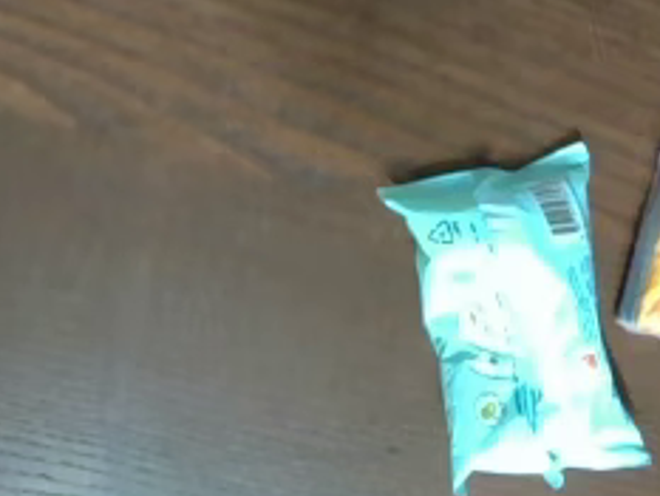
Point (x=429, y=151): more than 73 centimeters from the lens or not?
nope

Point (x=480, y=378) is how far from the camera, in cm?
34.5

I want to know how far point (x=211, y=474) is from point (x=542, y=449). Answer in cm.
12.5

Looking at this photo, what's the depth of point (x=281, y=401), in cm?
35.8

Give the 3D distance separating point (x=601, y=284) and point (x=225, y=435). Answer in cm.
16.0

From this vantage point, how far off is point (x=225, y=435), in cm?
35.7

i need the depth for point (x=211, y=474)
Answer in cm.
35.6

